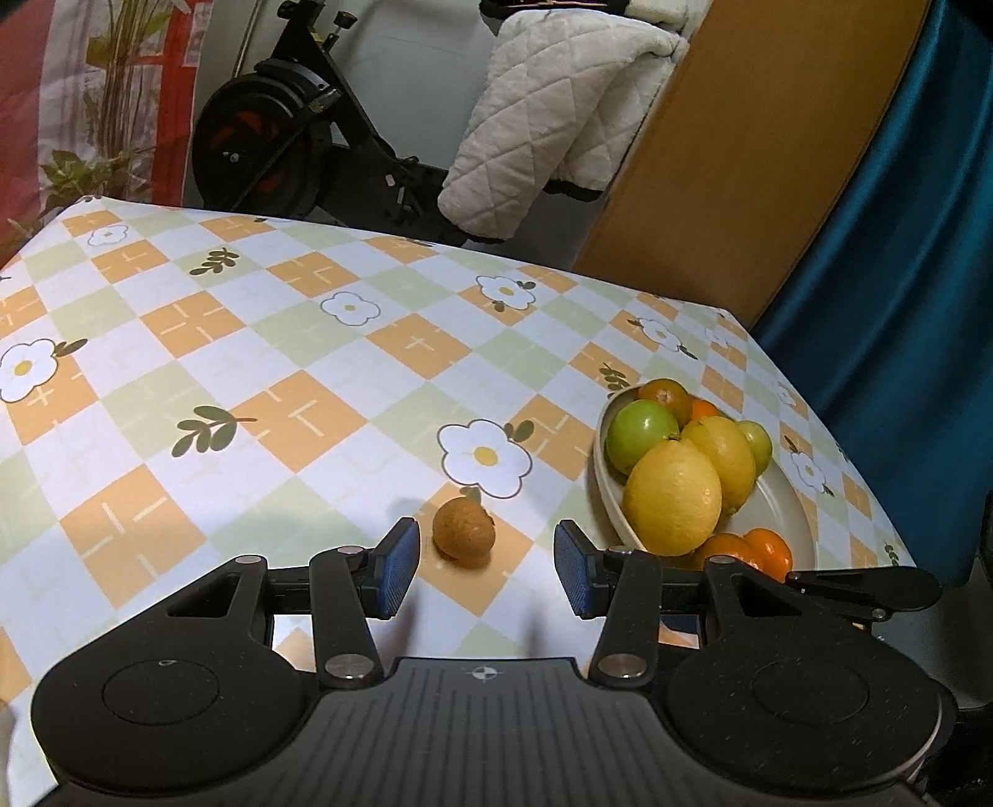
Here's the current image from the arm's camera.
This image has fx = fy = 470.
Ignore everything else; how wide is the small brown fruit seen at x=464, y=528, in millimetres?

29 mm

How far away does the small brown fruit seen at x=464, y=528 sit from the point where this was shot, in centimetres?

19.6 cm

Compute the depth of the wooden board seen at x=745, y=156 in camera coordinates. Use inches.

20.0 in

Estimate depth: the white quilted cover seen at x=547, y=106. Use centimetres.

63.2 cm

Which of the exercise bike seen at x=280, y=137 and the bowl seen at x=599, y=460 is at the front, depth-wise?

The bowl

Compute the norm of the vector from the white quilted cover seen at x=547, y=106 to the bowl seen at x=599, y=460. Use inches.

25.9 in

